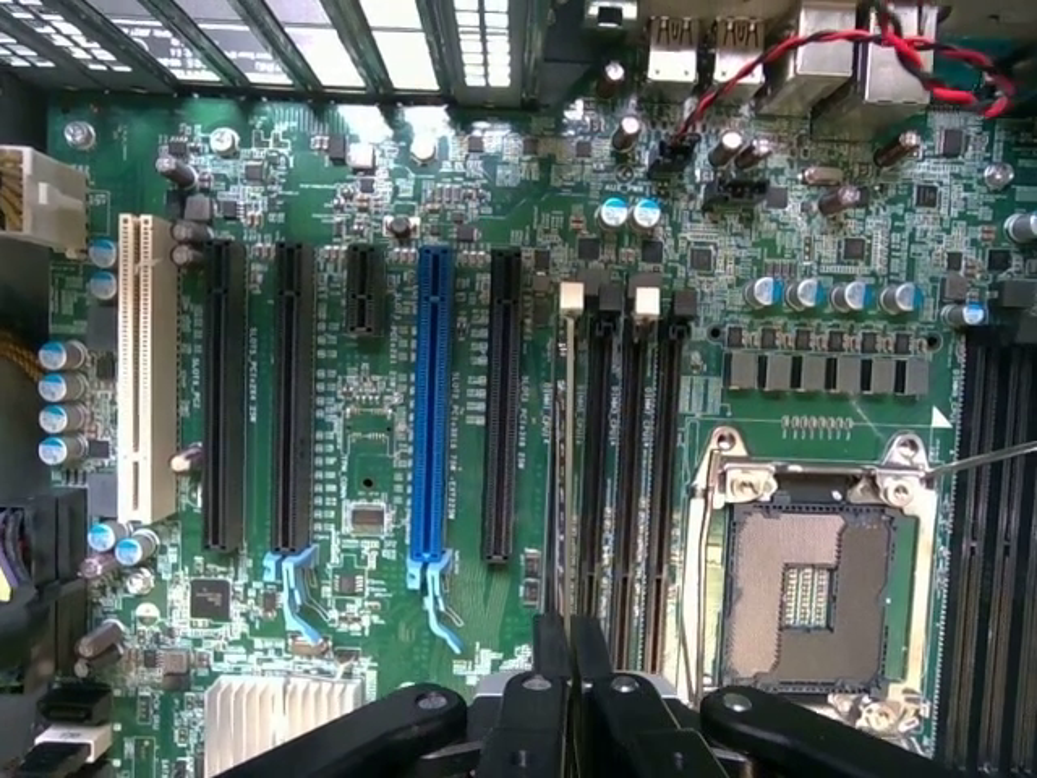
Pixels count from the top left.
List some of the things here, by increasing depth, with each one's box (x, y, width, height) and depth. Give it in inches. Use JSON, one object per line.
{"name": "white plastic connector", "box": [0, 146, 87, 108], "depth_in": 6.6}
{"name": "beige PCI slot", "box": [117, 214, 61, 310], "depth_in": 6.9}
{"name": "cylindrical capacitor", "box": [611, 115, 31, 37], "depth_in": 7.0}
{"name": "cylindrical capacitor", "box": [873, 130, 49, 39], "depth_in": 7.0}
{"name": "cylindrical capacitor", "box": [708, 130, 36, 39], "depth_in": 7.0}
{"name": "cylindrical capacitor", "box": [734, 138, 39, 32], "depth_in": 7.0}
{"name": "cylindrical capacitor", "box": [156, 154, 42, 34], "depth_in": 7.1}
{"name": "cylindrical capacitor", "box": [817, 185, 47, 32], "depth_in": 7.1}
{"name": "cylindrical capacitor", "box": [37, 340, 50, 31], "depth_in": 7.2}
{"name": "cylindrical capacitor", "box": [596, 198, 33, 34], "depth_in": 7.2}
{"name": "cylindrical capacitor", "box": [37, 373, 52, 31], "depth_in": 7.2}
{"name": "cylindrical capacitor", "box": [39, 404, 50, 30], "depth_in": 7.2}
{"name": "cylindrical capacitor", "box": [37, 434, 52, 33], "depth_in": 7.2}
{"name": "black expansion slot", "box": [201, 240, 47, 313], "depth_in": 7.2}
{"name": "cylindrical capacitor", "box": [831, 280, 37, 33], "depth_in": 7.3}
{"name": "cylindrical capacitor", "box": [878, 282, 41, 32], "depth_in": 7.3}
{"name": "cylindrical capacitor", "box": [87, 520, 44, 33], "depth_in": 7.3}
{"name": "cylindrical capacitor", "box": [113, 528, 46, 39], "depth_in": 7.3}
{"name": "black expansion slot", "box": [481, 248, 41, 316], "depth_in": 7.4}
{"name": "black expansion slot", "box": [271, 243, 45, 310], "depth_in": 7.4}

